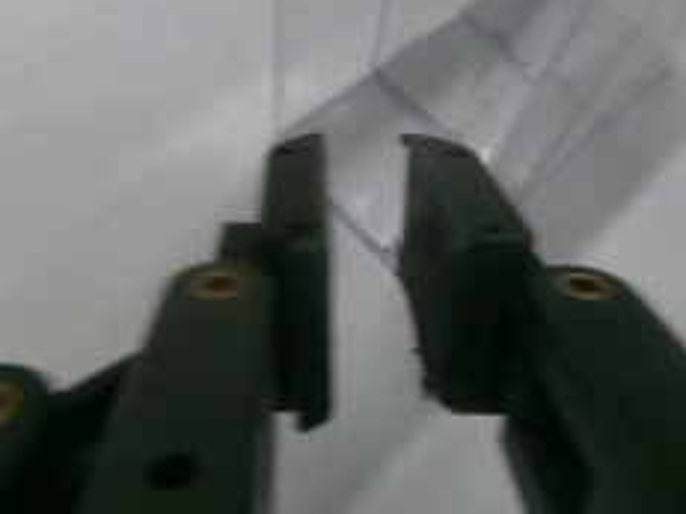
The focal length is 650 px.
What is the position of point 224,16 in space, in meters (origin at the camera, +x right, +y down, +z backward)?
(-0.038, -0.076, -0.202)

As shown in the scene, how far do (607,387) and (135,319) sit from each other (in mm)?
114

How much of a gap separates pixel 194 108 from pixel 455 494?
0.402ft

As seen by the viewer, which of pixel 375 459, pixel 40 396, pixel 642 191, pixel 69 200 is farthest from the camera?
pixel 642 191

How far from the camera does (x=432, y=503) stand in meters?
0.138

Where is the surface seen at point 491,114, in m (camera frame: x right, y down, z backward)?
(0.044, -0.043, -0.195)

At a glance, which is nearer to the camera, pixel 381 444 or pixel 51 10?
pixel 381 444

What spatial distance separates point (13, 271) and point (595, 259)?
0.147 m

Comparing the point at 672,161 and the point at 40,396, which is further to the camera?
the point at 672,161

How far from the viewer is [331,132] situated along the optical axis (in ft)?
0.606

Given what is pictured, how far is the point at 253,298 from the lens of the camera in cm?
7.9

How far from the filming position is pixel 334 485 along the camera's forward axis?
0.138 metres

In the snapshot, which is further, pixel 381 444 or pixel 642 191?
pixel 642 191

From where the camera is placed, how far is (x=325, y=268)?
0.290 feet

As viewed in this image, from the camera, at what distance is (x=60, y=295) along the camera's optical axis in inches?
5.92

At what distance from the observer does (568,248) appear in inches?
6.83

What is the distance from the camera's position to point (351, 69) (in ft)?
0.644

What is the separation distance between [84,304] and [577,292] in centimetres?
11.4

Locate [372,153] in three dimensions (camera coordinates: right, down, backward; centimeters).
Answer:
(0.8, -2.9, -18.3)

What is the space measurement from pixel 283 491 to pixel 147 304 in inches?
2.12

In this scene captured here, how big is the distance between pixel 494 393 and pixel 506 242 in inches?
0.89

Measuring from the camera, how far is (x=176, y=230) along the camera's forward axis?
163 millimetres

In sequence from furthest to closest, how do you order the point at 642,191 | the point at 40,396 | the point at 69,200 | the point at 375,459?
the point at 642,191
the point at 69,200
the point at 375,459
the point at 40,396
